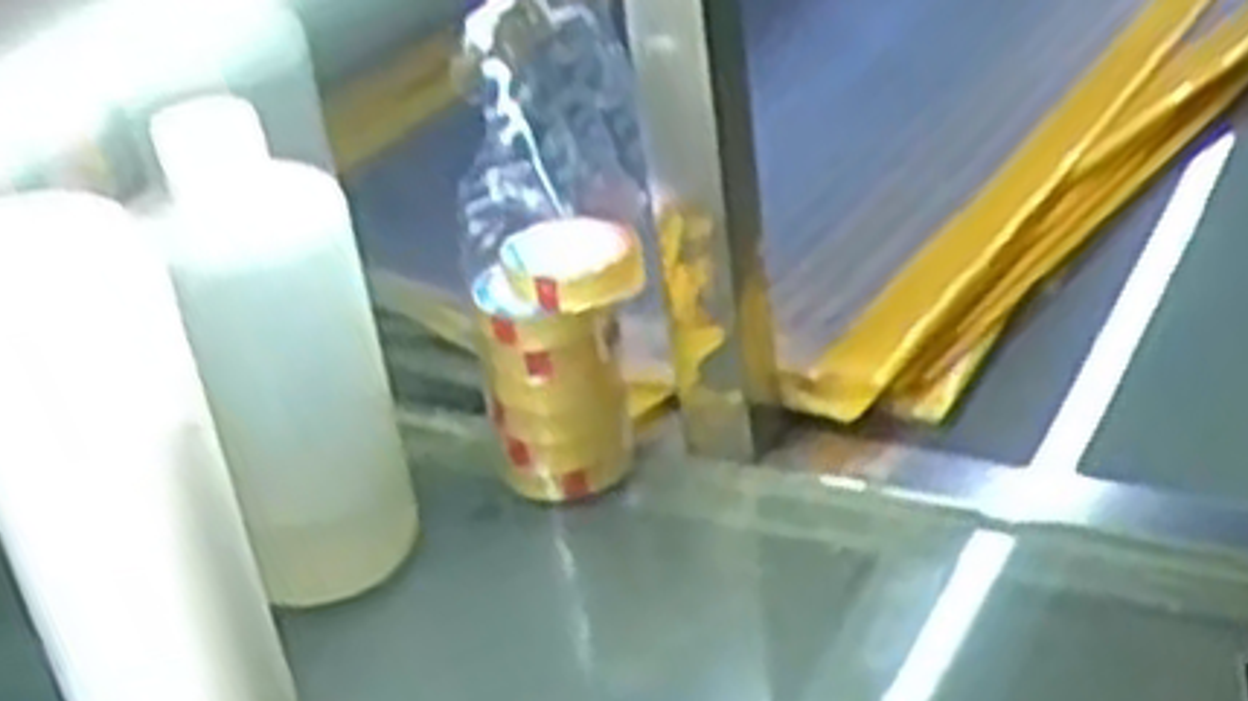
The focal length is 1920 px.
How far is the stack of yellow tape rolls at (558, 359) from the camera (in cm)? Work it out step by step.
Opposite edges: (558, 218), (558, 502)
Actual size: about 10.5 cm
Size in the image = 502 - 218 = 284 px
Depth = focal length * actual size / size in the image = 1920 * 10.5 / 284 = 71.0 cm
